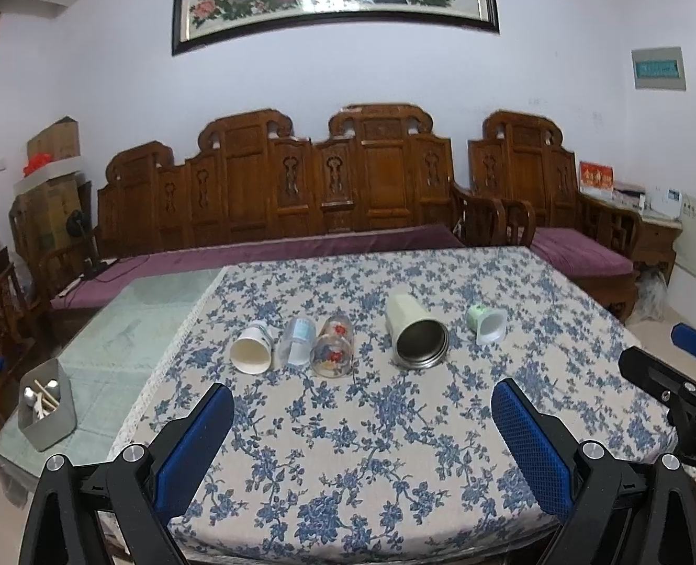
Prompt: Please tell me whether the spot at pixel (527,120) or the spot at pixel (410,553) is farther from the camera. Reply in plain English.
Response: the spot at pixel (527,120)

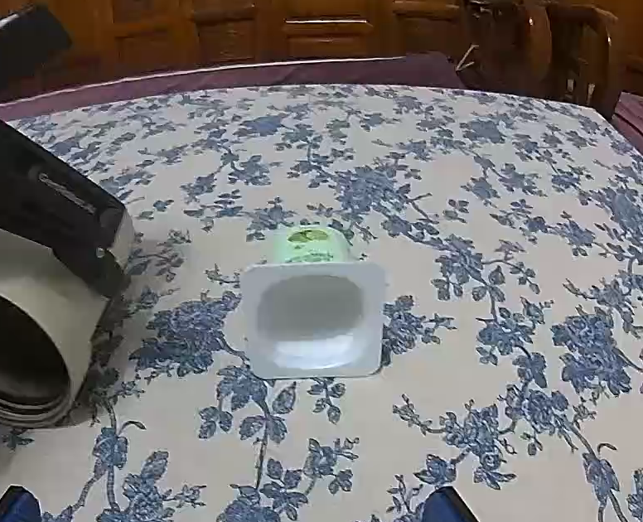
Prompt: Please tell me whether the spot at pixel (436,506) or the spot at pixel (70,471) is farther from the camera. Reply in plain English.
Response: the spot at pixel (70,471)

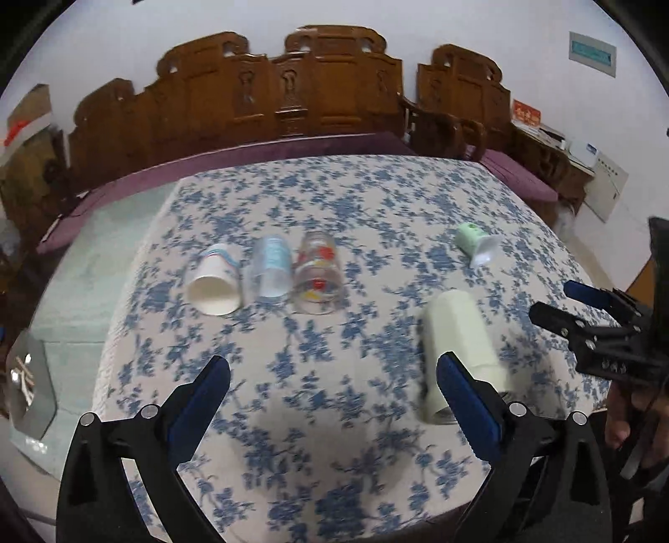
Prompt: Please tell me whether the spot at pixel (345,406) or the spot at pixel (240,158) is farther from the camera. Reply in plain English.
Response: the spot at pixel (240,158)

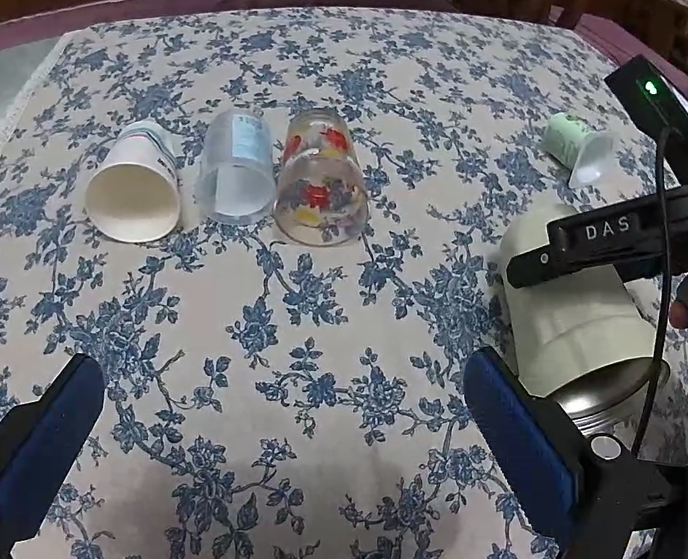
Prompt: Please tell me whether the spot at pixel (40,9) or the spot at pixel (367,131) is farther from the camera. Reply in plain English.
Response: the spot at pixel (40,9)

